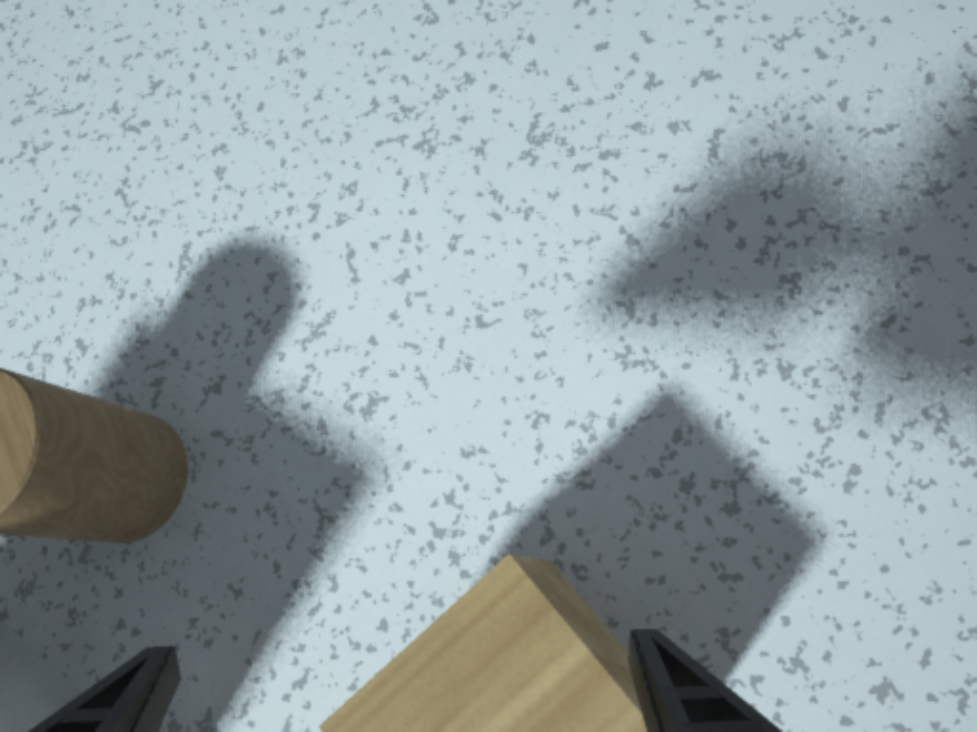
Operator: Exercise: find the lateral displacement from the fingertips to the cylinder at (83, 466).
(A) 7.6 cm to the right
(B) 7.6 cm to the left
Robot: B
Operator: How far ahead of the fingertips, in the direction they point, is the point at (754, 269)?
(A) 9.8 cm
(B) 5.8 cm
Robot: A
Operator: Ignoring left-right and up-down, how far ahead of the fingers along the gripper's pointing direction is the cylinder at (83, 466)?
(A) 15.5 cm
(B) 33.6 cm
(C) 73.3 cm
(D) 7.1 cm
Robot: D
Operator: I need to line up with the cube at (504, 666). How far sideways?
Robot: 1.5 cm to the right
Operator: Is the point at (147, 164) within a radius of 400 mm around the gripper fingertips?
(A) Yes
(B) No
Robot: A
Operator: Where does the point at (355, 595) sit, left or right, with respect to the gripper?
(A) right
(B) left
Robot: B
